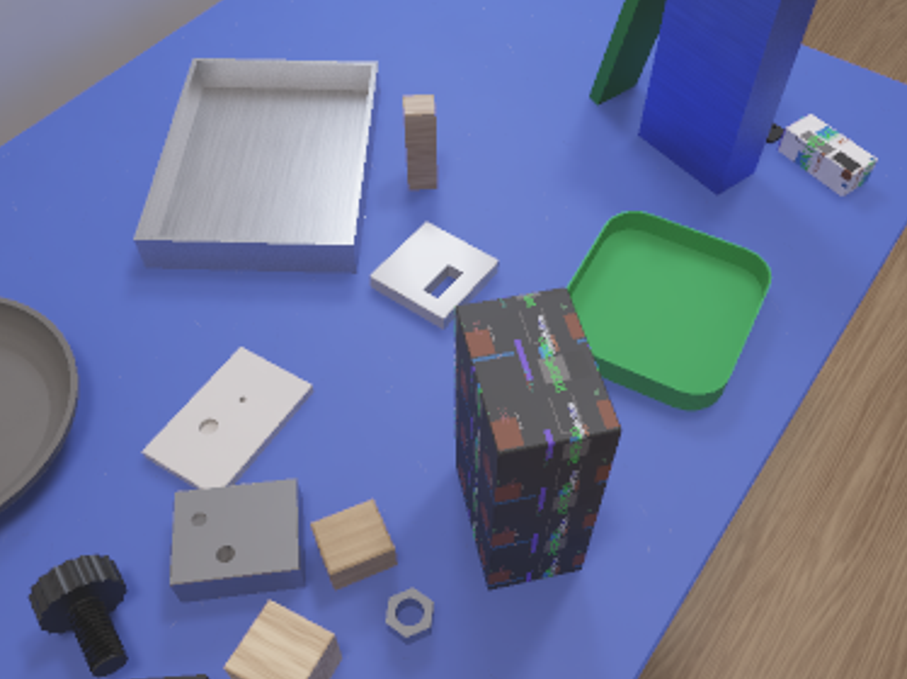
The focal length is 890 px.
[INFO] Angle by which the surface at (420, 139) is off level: 90°
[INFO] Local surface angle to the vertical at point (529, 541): 0°
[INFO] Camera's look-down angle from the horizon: 53°
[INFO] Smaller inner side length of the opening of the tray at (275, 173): 15.1 cm
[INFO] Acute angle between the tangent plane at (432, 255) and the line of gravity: 89°
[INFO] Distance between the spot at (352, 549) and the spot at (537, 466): 15.2 cm
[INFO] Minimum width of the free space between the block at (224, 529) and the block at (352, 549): 0.7 cm
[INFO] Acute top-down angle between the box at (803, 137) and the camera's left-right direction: 54°
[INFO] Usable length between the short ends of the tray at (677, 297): 14.2 cm
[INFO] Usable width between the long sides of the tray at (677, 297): 12.5 cm
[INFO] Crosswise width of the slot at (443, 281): 1.4 cm
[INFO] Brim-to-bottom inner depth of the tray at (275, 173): 2.6 cm
